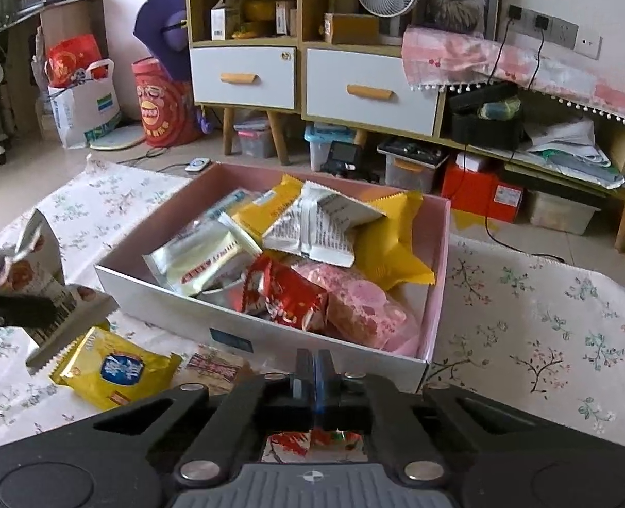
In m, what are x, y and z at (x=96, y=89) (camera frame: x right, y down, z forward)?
(-0.924, -0.708, 1.339)

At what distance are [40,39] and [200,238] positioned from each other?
1761 millimetres

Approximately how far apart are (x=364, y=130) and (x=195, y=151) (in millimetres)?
624

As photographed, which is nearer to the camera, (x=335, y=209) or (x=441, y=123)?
(x=335, y=209)

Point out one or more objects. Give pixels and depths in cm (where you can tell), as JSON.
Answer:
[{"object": "box", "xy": [434, 293]}, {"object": "yellow packet", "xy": [115, 372], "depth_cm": 21.8}]

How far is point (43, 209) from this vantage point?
1.400 ft

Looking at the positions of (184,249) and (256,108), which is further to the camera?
(256,108)

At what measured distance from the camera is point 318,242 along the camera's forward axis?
0.28m

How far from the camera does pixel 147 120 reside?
1.31 m

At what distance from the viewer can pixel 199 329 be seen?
0.827 feet

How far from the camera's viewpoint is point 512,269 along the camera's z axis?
1.104 ft

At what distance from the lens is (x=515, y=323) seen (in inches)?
11.12

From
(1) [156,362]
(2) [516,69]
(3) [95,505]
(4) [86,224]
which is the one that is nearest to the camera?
(3) [95,505]

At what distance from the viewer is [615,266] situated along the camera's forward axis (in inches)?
33.09

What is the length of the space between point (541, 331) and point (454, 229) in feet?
2.35

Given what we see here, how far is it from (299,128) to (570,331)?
3.495ft

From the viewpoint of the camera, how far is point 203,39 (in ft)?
3.44

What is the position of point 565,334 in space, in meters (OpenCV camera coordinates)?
(0.217, 0.067, 0.270)
